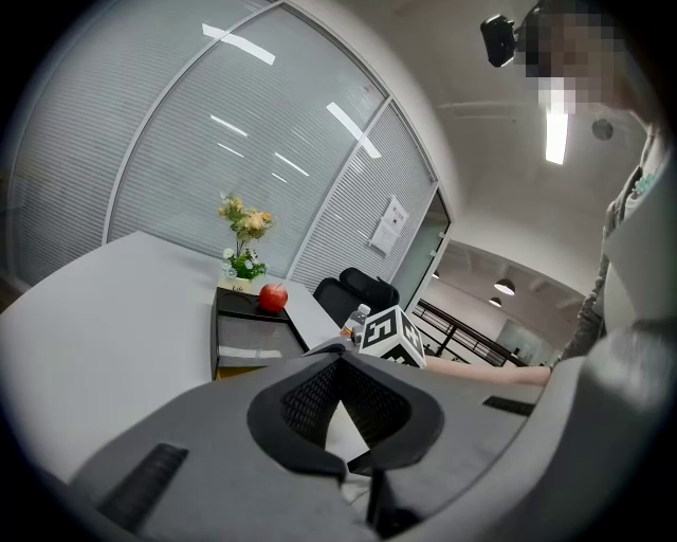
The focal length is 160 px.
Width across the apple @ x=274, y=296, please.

roughly 0.079 meters

